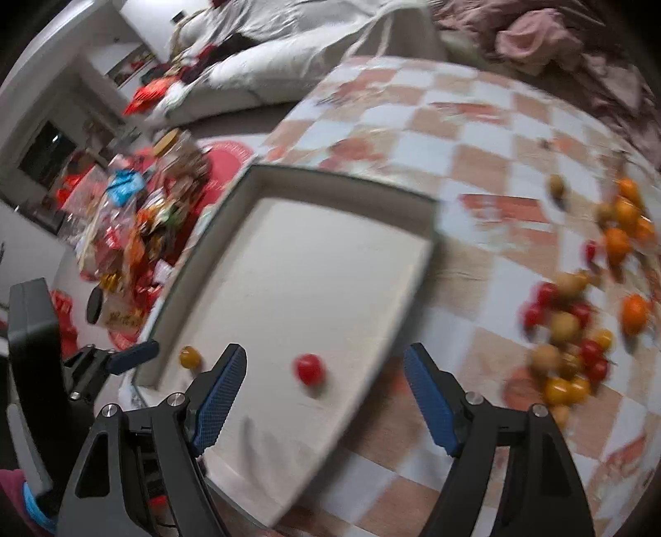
> Is pixel (x=343, y=79) more remote from the camera than pixel (x=514, y=150)? Answer yes or no.
Yes.
> Please tell me the depth of pixel (x=334, y=286) as seen from the camera.
20.9 cm.
> What distance is pixel (x=397, y=290) from the camera at?
19.3 cm.
> Which of these two is further from the camera: pixel (x=310, y=93), pixel (x=179, y=314)?
Pixel (x=310, y=93).
> Work out how far pixel (x=326, y=177) is from the camera's viewpoint.
22.4 cm.
> Give the 3D distance separating pixel (x=397, y=290) and pixel (x=334, y=286).
5.1 cm.
